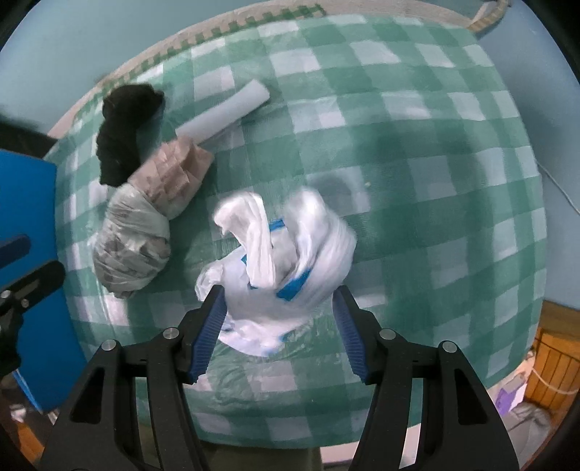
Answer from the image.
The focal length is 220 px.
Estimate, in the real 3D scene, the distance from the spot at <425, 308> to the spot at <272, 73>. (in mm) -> roughly 206mm
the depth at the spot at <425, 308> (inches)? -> roughly 4.9in
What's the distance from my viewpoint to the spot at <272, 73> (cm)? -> roughly 14.1cm
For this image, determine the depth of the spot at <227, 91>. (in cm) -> roughly 14.5cm
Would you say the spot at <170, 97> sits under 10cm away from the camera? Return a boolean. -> false
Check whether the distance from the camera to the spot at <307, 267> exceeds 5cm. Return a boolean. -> true
